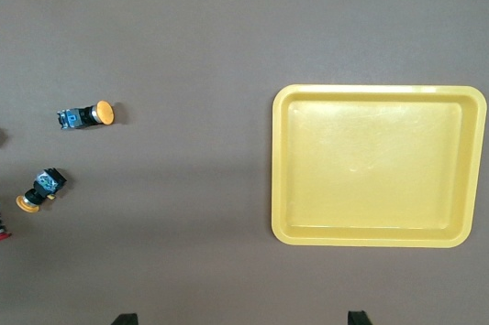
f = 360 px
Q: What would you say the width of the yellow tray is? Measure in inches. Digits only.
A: 13
